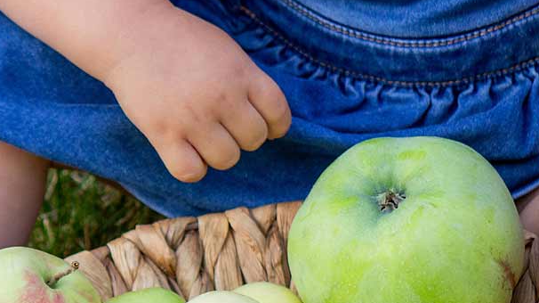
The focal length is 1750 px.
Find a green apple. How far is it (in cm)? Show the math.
Pixel: (406, 248)
Opposite edges: (294, 280), (518, 217)
Span in the image = sqrt((518 - 294)**2 + (280 - 217)**2) = 233 px
Physical span ~ 10.5 cm
Depth = focal length * physical span / span in the image = 1750 * 10.5 / 233 = 78.9 cm
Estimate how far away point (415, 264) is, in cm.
77.2
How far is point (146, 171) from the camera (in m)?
0.94
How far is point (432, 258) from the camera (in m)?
0.77
